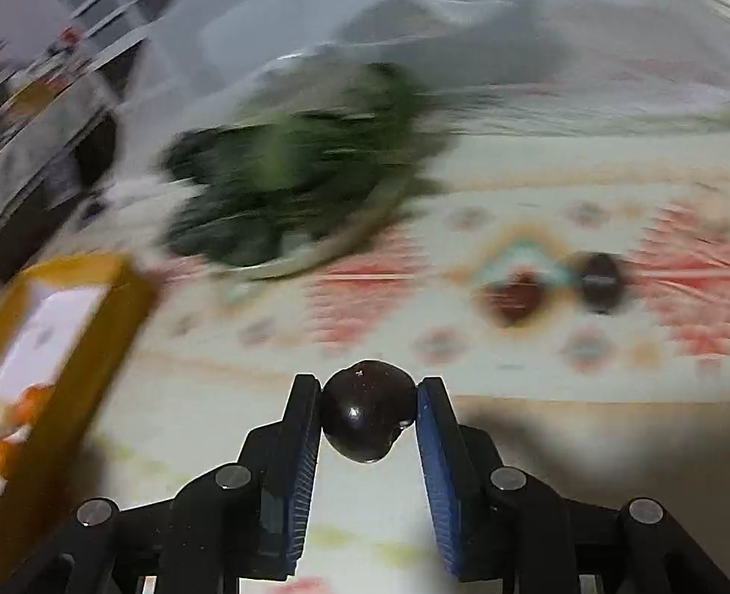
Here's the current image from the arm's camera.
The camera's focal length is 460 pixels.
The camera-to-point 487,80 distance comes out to 300 millimeters.
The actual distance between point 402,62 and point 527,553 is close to 319 millimeters.
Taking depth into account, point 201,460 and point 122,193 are 411 millimeters apart.
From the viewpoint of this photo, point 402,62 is 302 millimeters away.
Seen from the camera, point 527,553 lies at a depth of 60 millimeters.
